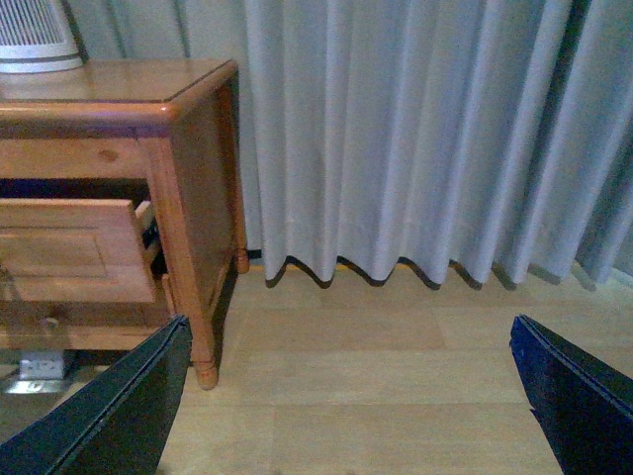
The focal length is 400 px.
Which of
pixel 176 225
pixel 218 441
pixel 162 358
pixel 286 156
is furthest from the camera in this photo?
pixel 286 156

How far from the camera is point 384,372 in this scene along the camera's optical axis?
760 mm

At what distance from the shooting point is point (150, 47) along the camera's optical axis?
74.5cm

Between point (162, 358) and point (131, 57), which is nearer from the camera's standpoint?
point (162, 358)

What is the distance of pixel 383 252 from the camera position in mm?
899

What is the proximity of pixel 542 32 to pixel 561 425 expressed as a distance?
2.549ft

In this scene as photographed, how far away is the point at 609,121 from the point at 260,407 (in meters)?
0.837

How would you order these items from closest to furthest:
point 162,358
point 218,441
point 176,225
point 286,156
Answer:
point 162,358 < point 176,225 < point 218,441 < point 286,156

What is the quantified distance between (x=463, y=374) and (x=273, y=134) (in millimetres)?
602

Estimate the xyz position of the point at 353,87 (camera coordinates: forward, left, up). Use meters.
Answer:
(0.755, -0.071, 0.297)

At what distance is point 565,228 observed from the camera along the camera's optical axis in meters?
0.875

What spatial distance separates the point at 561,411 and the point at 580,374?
1.1 cm

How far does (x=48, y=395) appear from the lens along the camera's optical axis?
27.83 inches

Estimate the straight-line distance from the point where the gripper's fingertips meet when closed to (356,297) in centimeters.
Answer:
86.9

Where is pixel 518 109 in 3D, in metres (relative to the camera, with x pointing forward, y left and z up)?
(0.736, -0.381, 0.250)

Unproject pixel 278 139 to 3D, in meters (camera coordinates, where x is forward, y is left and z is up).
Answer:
(0.808, 0.078, 0.212)

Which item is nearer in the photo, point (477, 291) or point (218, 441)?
point (218, 441)

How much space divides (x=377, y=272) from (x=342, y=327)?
15.7 centimetres

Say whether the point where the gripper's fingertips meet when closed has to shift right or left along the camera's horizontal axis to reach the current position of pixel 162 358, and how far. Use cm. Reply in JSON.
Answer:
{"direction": "left", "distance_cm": 4.1}

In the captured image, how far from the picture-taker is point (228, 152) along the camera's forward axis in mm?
795

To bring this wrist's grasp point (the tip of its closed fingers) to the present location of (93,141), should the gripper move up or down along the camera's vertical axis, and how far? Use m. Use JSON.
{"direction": "up", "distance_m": 0.139}

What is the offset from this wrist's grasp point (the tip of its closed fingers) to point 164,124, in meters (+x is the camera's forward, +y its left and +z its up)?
(0.343, 0.180, 0.156)

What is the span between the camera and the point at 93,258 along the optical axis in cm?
49.7

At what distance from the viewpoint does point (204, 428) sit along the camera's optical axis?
2.148ft

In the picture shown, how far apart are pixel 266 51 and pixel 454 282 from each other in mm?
698

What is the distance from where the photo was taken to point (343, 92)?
0.723 m

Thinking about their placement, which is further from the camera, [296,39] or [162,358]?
[296,39]
